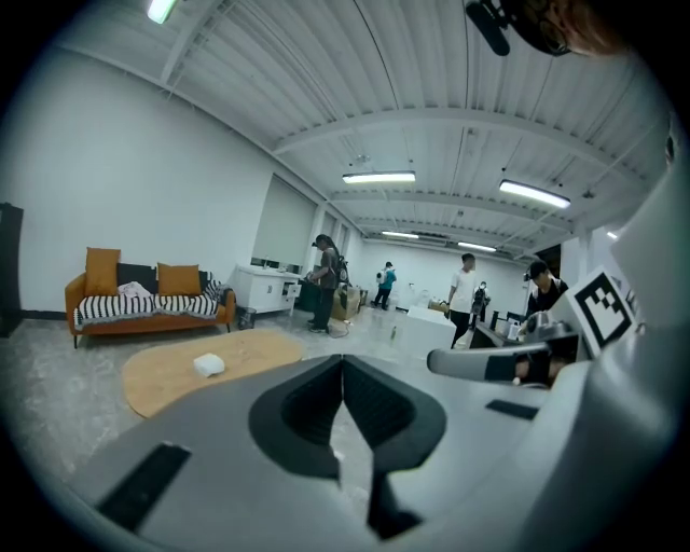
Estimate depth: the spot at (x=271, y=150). The depth is 81.7 in.
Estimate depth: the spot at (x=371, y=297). The depth is 214.5 in.
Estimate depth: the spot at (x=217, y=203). The depth is 69.9 in.
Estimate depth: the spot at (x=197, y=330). The depth is 57.8 in.
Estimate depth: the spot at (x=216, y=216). The depth is 71.2 in.
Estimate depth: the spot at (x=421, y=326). The depth is 85.6 in.
